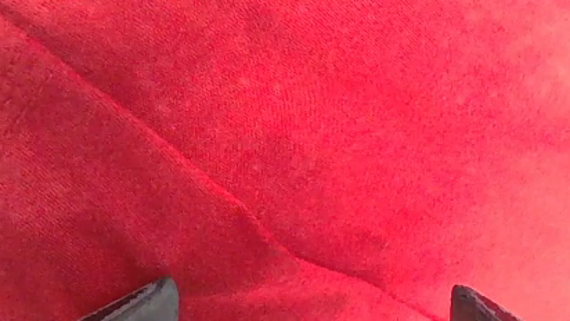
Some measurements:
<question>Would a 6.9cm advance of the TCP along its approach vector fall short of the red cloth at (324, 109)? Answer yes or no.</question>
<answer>No.</answer>
